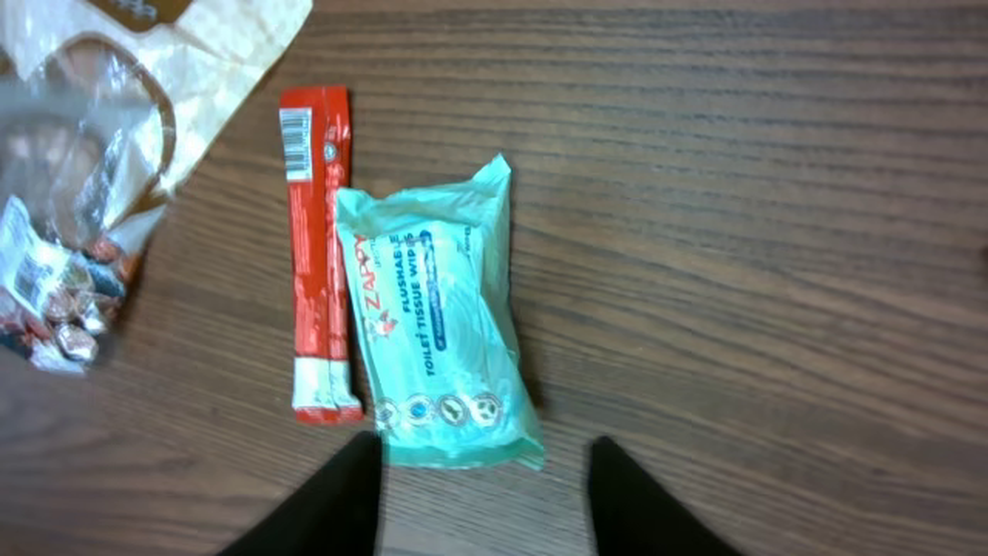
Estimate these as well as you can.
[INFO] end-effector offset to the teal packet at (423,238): 2.7 cm left, then 0.1 cm up, then 11.6 cm forward
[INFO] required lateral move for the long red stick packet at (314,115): Left
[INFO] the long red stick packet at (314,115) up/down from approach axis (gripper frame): 4.4 cm up
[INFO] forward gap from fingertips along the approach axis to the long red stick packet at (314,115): 16.2 cm
